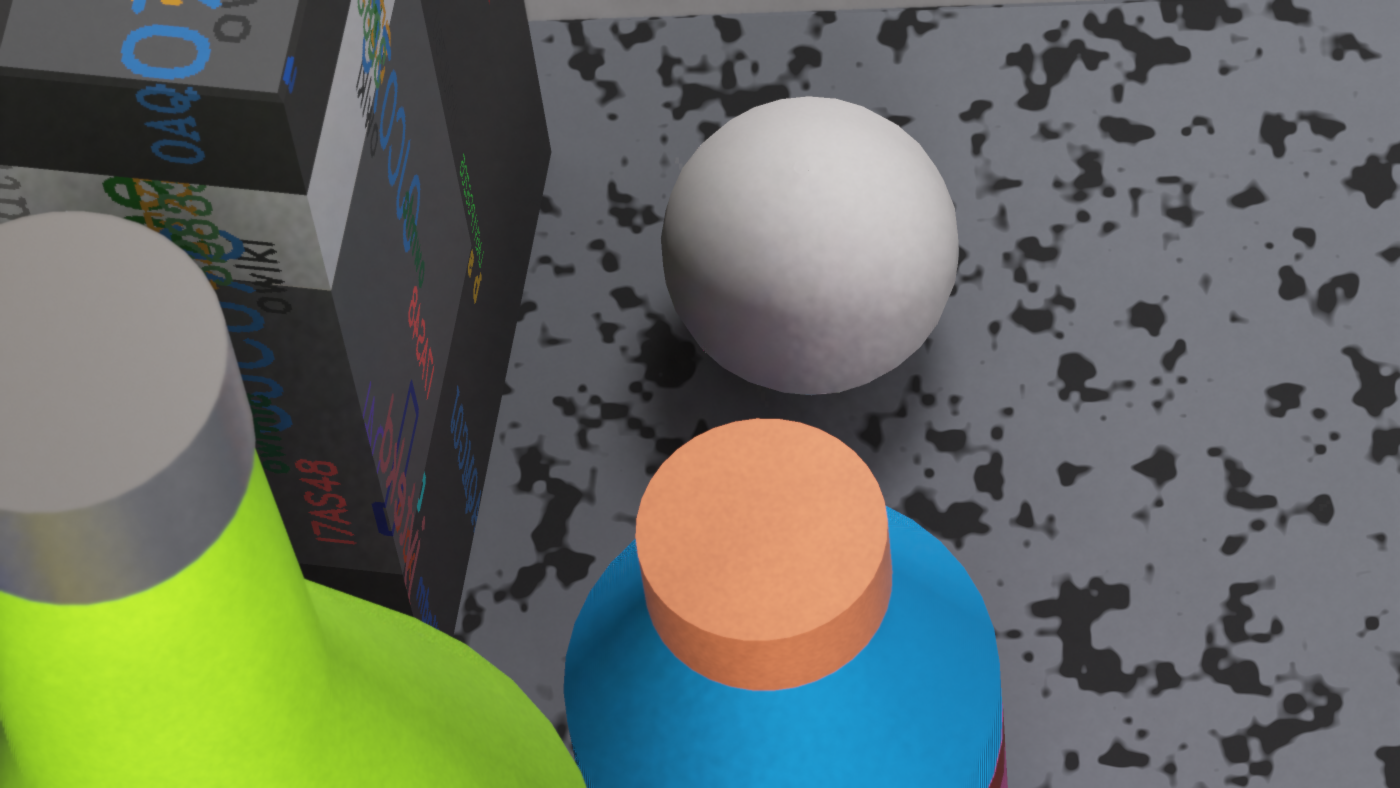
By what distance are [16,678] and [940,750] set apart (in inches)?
7.95

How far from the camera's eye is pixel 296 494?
0.753m

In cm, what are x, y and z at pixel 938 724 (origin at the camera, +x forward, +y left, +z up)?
(69.2, -2.9, -4.0)

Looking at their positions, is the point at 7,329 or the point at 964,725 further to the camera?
the point at 964,725

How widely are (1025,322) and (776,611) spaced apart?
0.565 feet

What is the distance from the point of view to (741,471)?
2.219 ft

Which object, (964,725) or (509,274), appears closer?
(964,725)

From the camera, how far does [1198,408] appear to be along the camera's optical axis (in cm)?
82.1

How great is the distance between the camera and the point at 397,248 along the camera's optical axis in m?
0.742

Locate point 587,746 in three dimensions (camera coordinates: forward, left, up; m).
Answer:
(0.700, 0.014, -0.044)

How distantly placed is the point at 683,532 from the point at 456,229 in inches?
4.71

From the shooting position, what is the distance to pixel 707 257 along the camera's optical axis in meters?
0.799

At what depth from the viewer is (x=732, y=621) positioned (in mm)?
666

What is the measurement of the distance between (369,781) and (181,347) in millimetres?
73

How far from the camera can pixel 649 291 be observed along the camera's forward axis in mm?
838

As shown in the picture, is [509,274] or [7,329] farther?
[509,274]

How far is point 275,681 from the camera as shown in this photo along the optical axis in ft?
1.715
